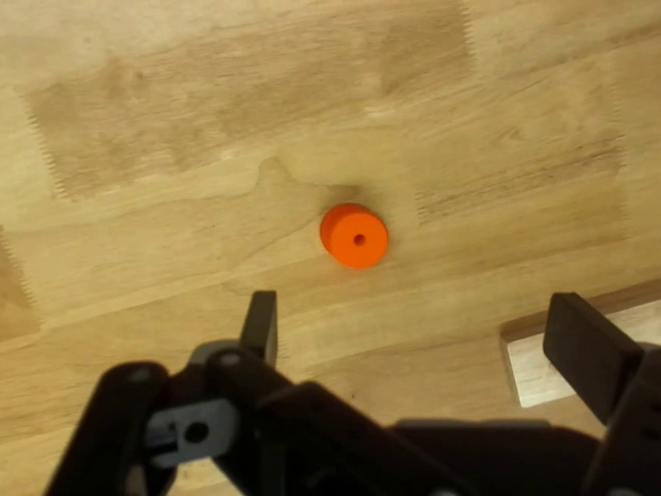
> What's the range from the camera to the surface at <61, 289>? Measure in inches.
13.3 inches
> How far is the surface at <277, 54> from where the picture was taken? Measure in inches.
11.9 inches
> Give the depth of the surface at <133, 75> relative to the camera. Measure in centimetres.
30.2 centimetres
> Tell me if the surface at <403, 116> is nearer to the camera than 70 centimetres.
yep
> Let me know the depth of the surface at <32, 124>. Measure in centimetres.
30.8 centimetres
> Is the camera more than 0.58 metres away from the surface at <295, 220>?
nope
